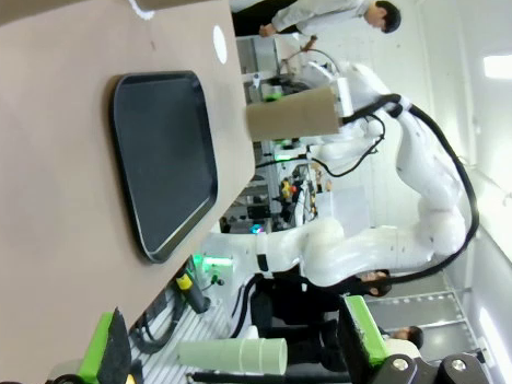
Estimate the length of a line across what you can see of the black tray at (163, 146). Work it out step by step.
Actual size: about 26.1 cm
Edge pixels: (150, 73), (180, 240)
Apparent size = sqrt((180 - 150)^2 + (240 - 73)^2) = 170 px
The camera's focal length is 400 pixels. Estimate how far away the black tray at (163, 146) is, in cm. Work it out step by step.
Distance = focal length * actual size / apparent size = 400 * 26.1 / 170 = 61.4 cm
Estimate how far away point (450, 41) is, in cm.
340.4
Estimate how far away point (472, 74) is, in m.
3.03
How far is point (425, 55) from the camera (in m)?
4.36
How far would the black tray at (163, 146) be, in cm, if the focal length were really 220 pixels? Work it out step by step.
Distance = focal length * actual size / apparent size = 220 * 26.1 / 170 = 33.8 cm
